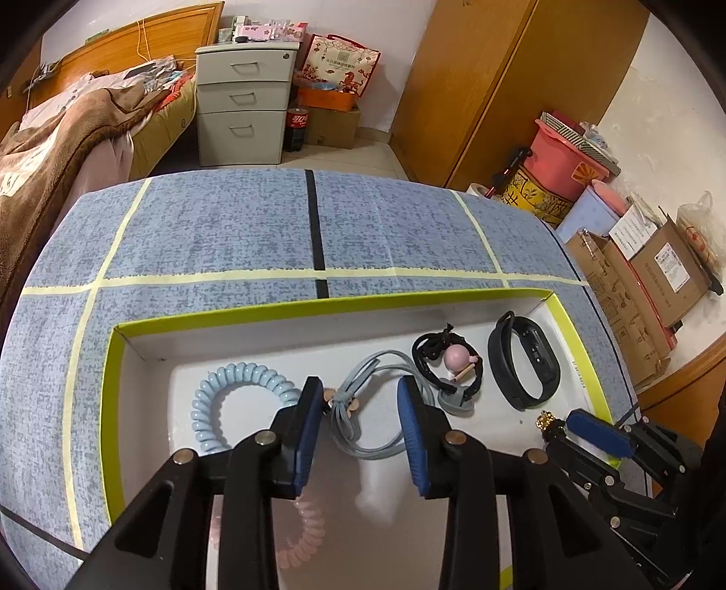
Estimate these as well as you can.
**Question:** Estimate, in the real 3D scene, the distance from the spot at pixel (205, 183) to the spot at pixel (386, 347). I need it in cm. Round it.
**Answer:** Approximately 20 cm.

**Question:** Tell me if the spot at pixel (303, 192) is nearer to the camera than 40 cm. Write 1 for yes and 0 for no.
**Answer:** 1

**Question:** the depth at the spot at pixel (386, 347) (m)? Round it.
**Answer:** Approximately 0.15 m.

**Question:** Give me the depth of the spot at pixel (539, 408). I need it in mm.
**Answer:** Approximately 154 mm.

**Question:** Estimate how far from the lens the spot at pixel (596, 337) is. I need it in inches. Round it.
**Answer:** Approximately 9 in.

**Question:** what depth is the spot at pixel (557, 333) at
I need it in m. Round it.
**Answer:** Approximately 0.17 m.

